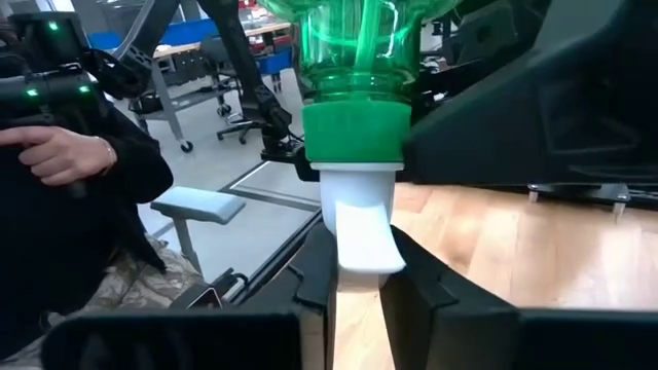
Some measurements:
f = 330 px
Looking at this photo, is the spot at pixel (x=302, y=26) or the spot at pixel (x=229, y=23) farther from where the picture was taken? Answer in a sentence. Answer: It's the spot at pixel (x=229, y=23).
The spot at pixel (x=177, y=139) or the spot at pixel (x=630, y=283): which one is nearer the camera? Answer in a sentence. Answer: The spot at pixel (x=630, y=283) is the nearer one.
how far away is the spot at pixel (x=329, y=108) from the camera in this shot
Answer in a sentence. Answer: I'd say 8.9 centimeters.
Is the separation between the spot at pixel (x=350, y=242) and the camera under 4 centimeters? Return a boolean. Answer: false
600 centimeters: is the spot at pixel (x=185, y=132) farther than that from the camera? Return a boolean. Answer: false
